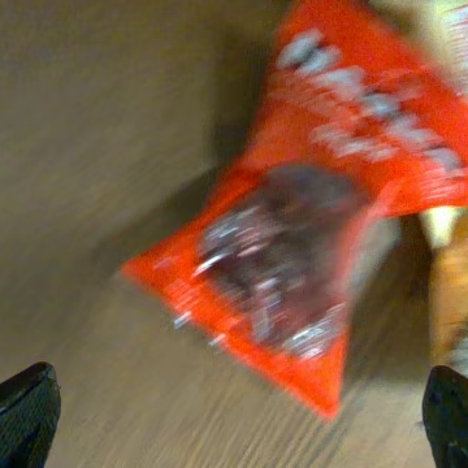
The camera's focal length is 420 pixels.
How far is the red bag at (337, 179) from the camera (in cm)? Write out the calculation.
Physical size ≈ 14.8 cm
Opposite edges: (216, 340), (426, 62)
Size in the image = √((426 - 216)² + (340 - 62)²) = 348 px
Distance = focal length · physical size / size in the image = 420 · 14.8 / 348 = 17.9 cm
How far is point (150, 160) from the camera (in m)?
0.217
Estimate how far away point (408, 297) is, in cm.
21.5
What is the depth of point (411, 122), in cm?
17.3
